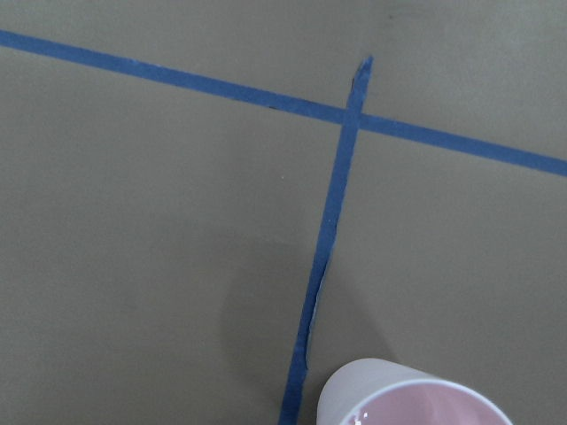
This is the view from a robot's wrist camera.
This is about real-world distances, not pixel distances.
[request] What's the length of the vector from pixel (292, 140) to pixel (362, 104)?
[reply] 2 inches.
[request] Could you estimate how far pixel (132, 13) is from the camera?
[reply] 10 inches.
[request] Find the distance between pixel (292, 140) and the camera.
[reply] 10 inches.
[request] I want to know how far pixel (217, 371) is from pixel (138, 87).
[reply] 7 inches.
